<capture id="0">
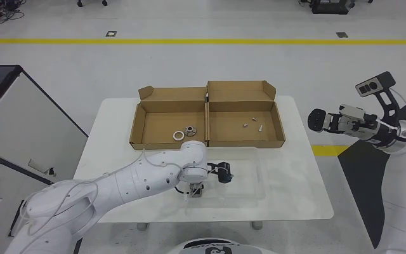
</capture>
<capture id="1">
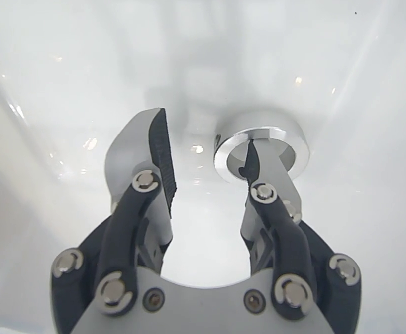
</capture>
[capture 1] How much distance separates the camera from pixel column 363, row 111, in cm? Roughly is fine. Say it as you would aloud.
twelve centimetres
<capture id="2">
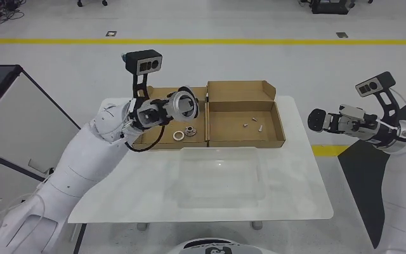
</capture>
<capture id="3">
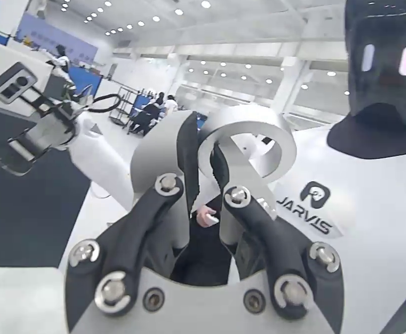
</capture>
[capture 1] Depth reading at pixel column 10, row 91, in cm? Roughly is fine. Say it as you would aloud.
twelve centimetres
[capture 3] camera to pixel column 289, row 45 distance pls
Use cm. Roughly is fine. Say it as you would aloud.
five hundred forty-four centimetres
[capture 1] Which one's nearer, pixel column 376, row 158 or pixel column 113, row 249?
pixel column 113, row 249
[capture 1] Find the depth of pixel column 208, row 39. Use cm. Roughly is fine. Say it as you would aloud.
nine centimetres
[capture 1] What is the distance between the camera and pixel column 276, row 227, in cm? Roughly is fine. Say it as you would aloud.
eight centimetres
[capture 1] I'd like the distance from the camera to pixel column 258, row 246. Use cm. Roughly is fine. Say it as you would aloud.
nine centimetres
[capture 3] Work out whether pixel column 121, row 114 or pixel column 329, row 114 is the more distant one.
pixel column 121, row 114
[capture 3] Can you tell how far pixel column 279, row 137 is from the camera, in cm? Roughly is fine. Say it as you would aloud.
twelve centimetres
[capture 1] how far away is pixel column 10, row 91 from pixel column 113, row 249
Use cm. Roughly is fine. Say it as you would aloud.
eleven centimetres
